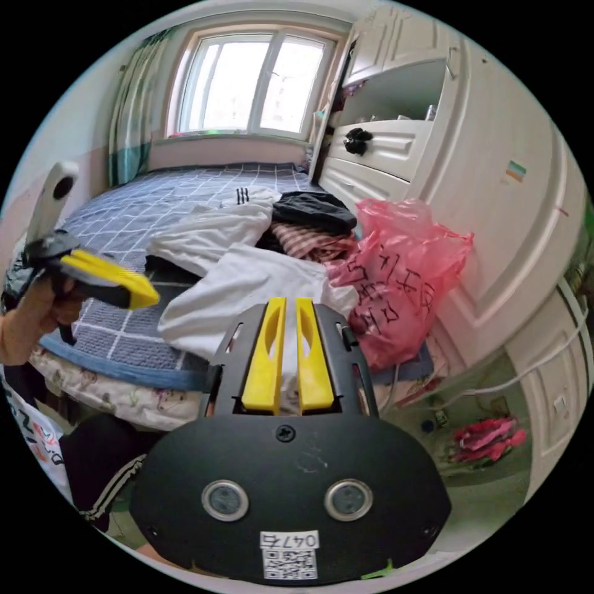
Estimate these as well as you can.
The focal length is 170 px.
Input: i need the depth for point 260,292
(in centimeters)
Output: 24.3 centimeters
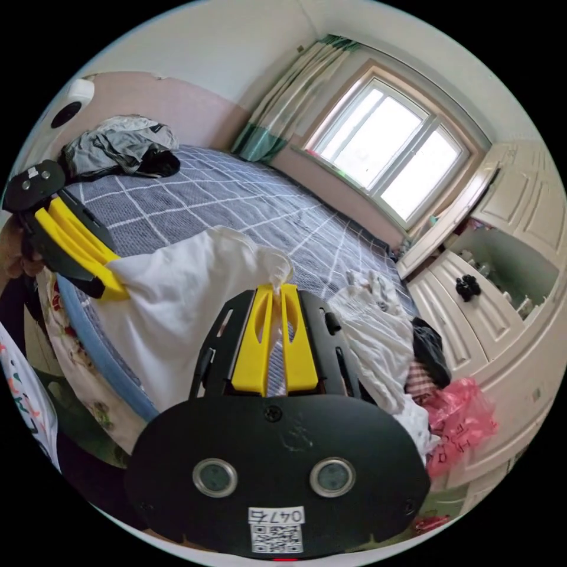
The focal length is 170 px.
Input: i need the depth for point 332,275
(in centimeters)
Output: 61.2 centimeters
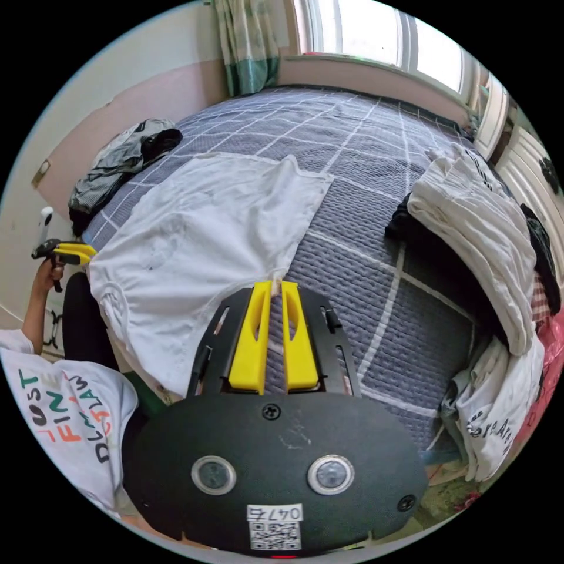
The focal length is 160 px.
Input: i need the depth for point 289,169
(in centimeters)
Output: 26.9 centimeters
